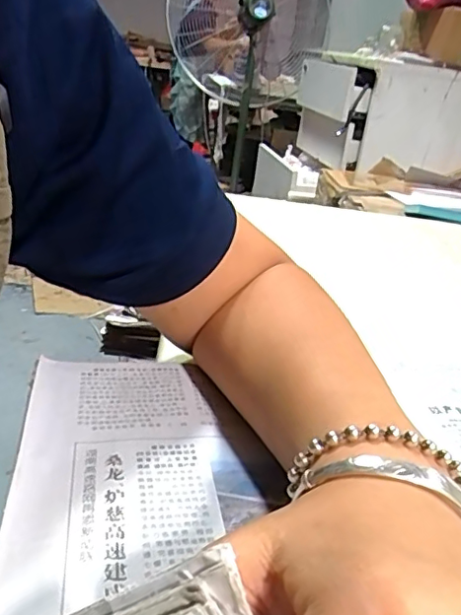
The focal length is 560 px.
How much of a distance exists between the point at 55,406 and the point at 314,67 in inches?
63.72

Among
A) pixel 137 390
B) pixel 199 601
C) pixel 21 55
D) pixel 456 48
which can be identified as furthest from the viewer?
pixel 456 48

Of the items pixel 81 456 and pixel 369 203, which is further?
pixel 369 203

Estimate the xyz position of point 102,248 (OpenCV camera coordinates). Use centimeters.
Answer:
(-5.8, -2.7, 25.6)

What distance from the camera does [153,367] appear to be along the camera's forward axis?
322 mm

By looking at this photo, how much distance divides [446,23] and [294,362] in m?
1.51

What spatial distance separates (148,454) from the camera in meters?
0.25

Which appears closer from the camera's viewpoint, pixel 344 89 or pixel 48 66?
pixel 48 66

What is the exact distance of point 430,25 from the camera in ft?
4.84

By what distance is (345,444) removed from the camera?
0.17m

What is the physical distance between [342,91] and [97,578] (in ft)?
4.82

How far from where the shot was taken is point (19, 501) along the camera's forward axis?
0.22m

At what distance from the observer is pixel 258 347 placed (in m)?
0.26

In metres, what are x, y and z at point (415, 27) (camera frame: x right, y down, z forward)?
(0.512, -0.779, 1.547)

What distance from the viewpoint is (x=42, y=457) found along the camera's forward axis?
24.2cm

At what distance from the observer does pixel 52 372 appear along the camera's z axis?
0.30 metres

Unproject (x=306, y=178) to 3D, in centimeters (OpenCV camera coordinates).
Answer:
(21.3, -36.1, 157.4)

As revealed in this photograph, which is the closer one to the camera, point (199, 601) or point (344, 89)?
point (199, 601)

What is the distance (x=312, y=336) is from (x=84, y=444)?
0.11 metres

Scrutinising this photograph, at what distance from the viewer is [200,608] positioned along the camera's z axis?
3.82 inches

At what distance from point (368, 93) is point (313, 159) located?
0.30m

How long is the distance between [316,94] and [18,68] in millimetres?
1584

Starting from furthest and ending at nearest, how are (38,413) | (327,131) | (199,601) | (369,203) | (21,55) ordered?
(327,131) → (369,203) → (38,413) → (21,55) → (199,601)
